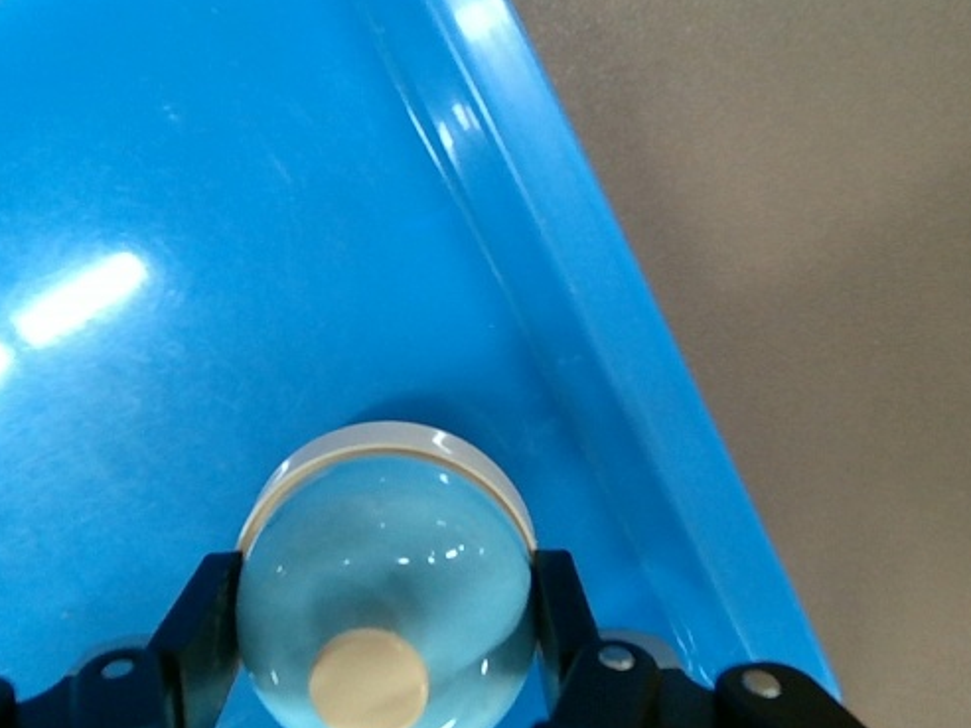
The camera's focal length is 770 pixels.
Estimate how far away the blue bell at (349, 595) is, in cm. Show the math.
Real size ~ 5.3 cm
Opposite edges: (237, 595), (531, 595)
Apparent size = 531 - 237 = 294 px
Depth = focal length * real size / apparent size = 770 * 5.3 / 294 = 13.9 cm
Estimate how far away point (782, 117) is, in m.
0.164
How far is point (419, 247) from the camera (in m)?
0.168
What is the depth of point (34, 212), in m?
0.170
